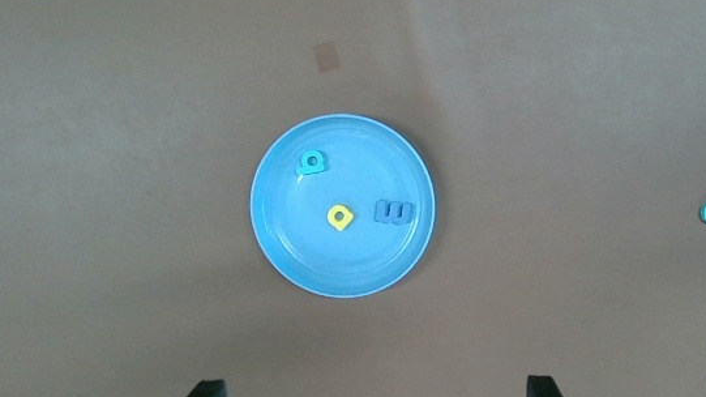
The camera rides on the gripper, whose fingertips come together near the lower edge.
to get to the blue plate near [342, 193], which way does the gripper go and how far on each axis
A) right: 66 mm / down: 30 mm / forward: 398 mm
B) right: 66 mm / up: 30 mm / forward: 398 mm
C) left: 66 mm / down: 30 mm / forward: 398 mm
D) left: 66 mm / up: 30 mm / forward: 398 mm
D
